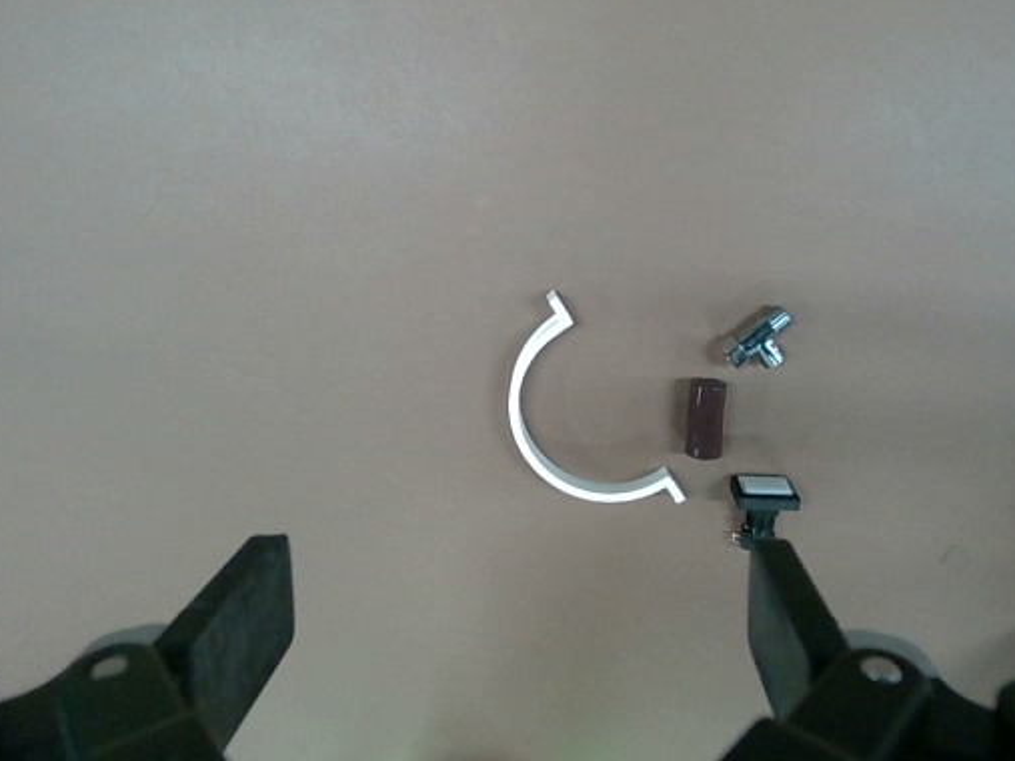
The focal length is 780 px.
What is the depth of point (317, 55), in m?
0.588
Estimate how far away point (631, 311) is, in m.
0.626
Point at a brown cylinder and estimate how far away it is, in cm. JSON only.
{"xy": [701, 419], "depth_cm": 61.9}
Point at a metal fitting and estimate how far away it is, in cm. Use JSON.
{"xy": [757, 337], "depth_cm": 61.5}
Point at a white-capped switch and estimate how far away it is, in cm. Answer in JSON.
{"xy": [763, 493], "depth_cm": 62.5}
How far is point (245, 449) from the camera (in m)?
0.630
